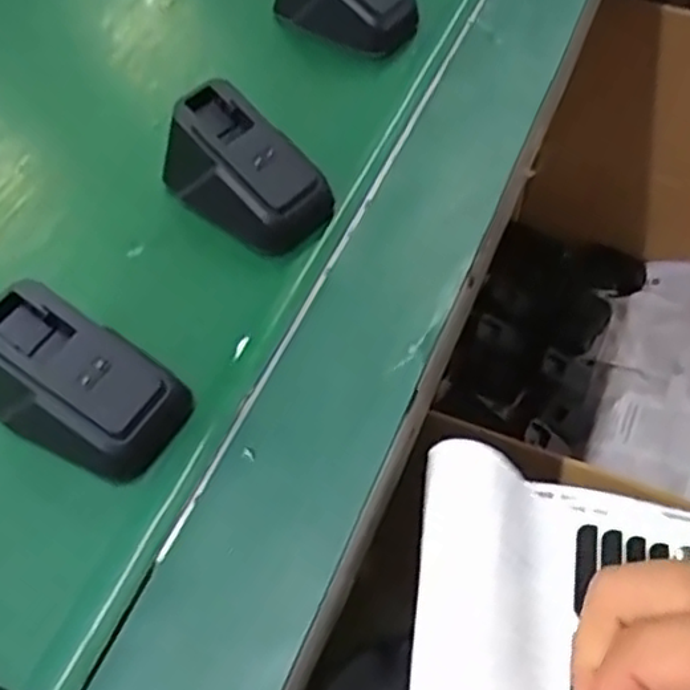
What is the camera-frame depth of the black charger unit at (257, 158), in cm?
33.2
